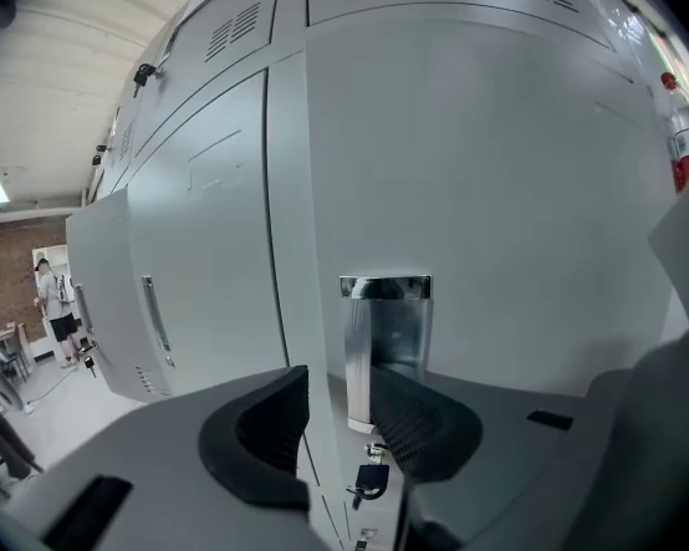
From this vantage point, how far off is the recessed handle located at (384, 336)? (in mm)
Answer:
100 millimetres.
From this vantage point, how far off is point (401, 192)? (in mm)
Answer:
82 millimetres.
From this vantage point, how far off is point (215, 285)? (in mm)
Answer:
129 millimetres.
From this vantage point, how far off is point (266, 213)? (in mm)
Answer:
104 millimetres.
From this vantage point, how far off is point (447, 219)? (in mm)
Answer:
78 millimetres.
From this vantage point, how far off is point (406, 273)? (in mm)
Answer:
101 millimetres.
